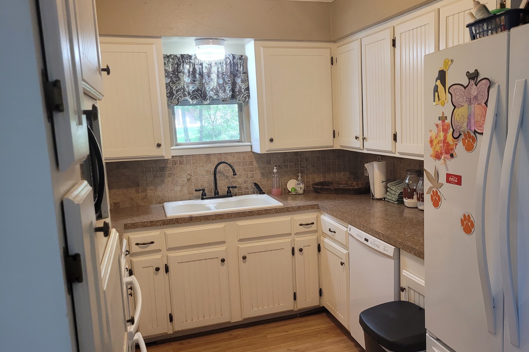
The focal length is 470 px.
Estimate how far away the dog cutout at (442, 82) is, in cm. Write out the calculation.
Endpoints: (447, 58), (440, 105)
True span ≈ 17.3 cm
Span in pixels = √((447 - 440)² + (105 - 58)²) = 48 px
Distance = focal length × true span / span in pixels = 470 × 17.3 / 48 = 169.4 cm
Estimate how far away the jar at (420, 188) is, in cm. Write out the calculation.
Endpoints: (420, 170), (420, 209)
True span ≈ 26.6 cm
Span in pixels = 209 - 170 = 39 px
Distance = focal length × true span / span in pixels = 470 × 26.6 / 39 = 320.6 cm
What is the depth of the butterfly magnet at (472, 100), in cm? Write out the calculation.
Endpoints: (468, 71), (473, 133)
True span ≈ 20.8 cm
Span in pixels = √((473 - 468)² + (133 - 71)²) = 62 px
Distance = focal length × true span / span in pixels = 470 × 20.8 / 62 = 157.7 cm
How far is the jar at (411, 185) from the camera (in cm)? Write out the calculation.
Endpoints: (411, 169), (409, 207)
True span ≈ 27.5 cm
Span in pixels = √((411 - 409)² + (207 - 169)²) = 38 px
Distance = focal length × true span / span in pixels = 470 × 27.5 / 38 = 340.1 cm
